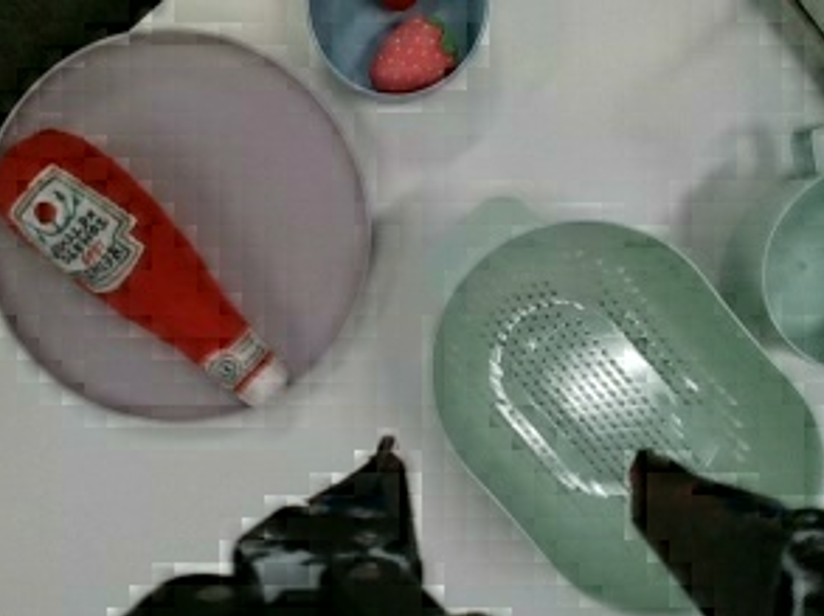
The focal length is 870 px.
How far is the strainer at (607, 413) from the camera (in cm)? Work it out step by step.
True span ≈ 18.0 cm
Opposite edges: (503, 505), (728, 309)
Apparent span = √((728 − 503)² + (505 − 309)²) = 298 px
Distance from the camera = focal length × true span / apparent span = 870 × 18.0 / 298 = 52.6 cm
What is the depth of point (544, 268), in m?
0.549
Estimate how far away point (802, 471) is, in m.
0.512
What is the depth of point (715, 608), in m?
0.147
